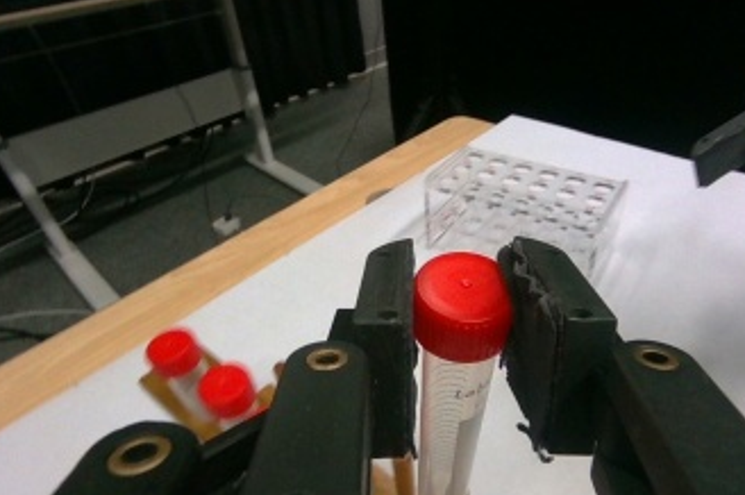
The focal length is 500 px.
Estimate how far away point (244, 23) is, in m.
2.093
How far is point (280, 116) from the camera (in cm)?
235.1
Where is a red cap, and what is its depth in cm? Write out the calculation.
Position in the image: (464, 305)
Edge pixels: (463, 253), (463, 362)
Size in the image = 362 − 253 = 109 px
Actual size ≈ 2.0 cm
Distance = focal length × actual size ÷ size in the image = 500 × 2.0 ÷ 109 = 9.2 cm
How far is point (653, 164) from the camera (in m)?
0.572
